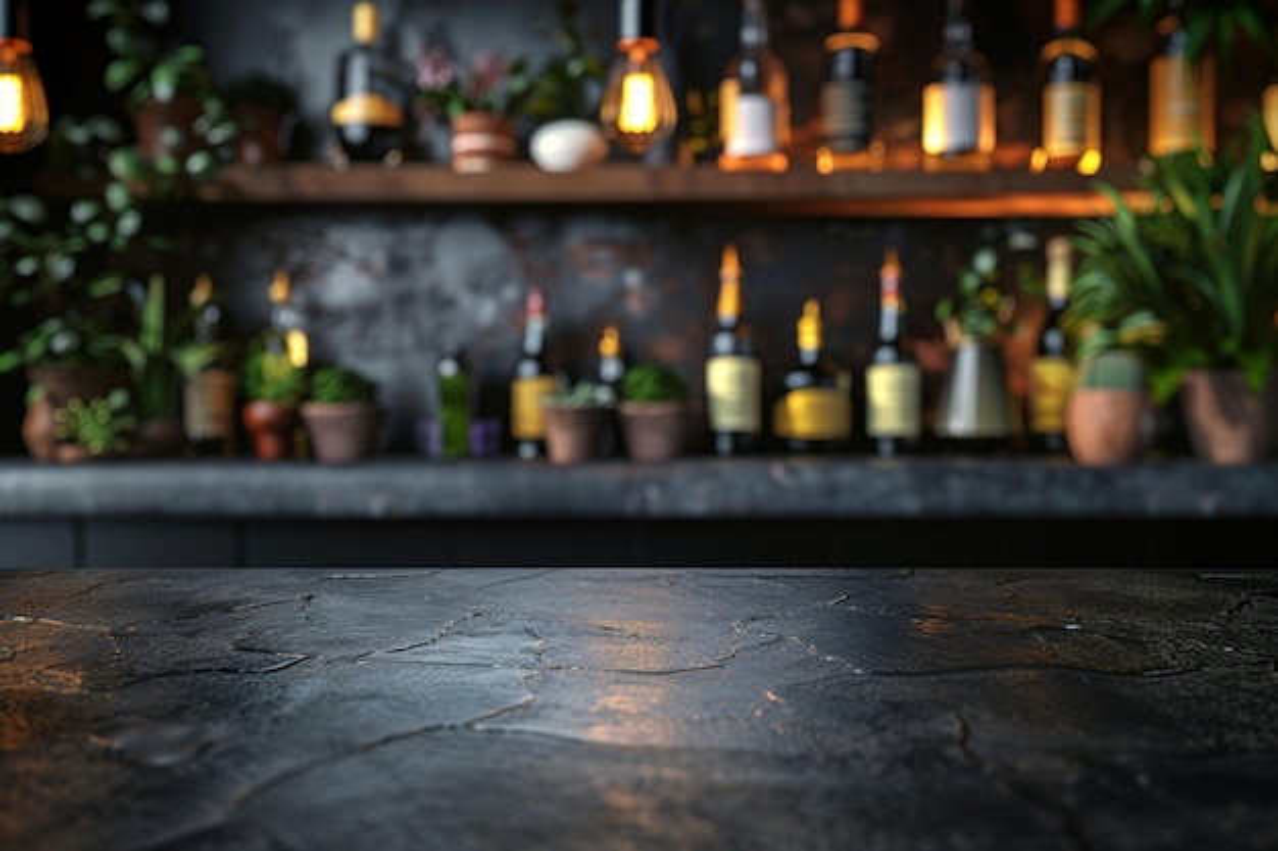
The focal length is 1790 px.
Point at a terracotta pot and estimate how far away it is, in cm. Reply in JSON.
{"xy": [1107, 425], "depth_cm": 239.7}
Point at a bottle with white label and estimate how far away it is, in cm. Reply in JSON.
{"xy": [733, 370], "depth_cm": 258.4}
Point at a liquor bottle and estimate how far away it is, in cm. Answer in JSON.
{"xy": [1050, 360], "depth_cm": 262.0}
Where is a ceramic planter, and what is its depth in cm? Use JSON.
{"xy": [343, 429], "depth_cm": 251.2}
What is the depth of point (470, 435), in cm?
268.5
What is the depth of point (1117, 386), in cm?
240.4
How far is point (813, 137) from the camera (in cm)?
275.7
